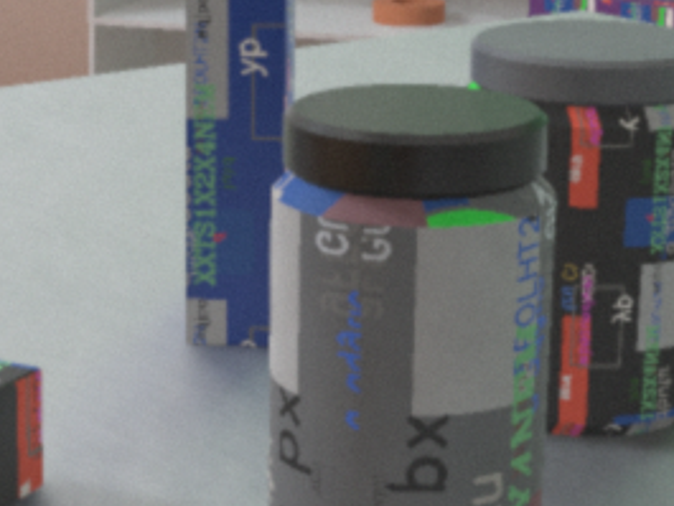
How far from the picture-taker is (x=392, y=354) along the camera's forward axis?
52.6 cm

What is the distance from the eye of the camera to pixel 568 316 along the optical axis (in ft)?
2.444

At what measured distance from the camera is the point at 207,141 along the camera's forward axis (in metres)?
0.825

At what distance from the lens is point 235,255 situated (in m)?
0.836

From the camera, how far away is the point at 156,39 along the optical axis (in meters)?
2.377

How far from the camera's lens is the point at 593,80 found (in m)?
0.728

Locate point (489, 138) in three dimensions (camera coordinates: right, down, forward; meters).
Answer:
(0.034, -0.025, 0.520)

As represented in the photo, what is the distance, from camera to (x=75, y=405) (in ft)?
2.557

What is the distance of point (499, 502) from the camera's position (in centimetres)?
54.3

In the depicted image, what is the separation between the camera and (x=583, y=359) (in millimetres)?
748
